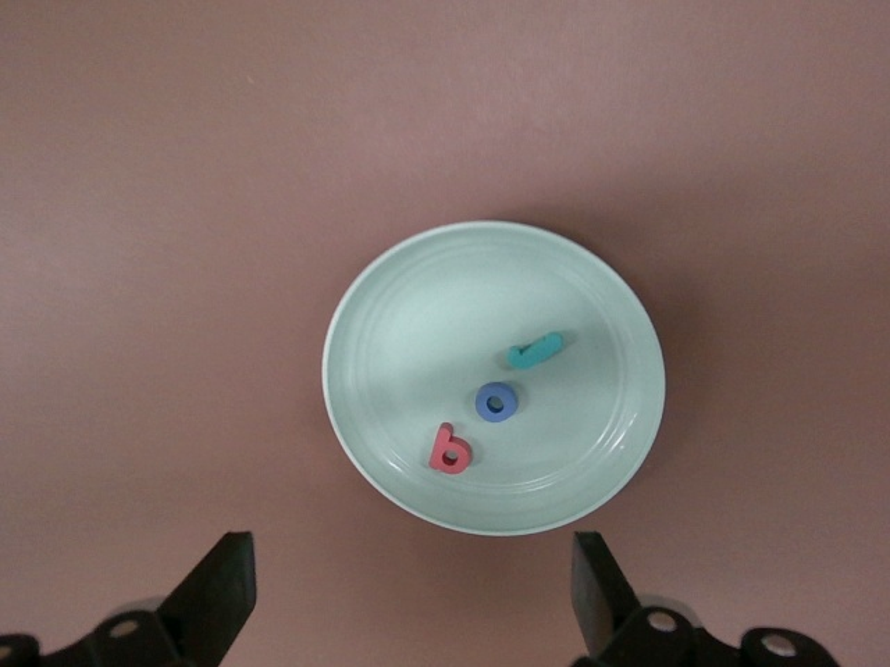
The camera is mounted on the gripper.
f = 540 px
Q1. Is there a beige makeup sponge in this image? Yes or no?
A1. no

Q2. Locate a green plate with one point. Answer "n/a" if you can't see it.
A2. (403, 321)

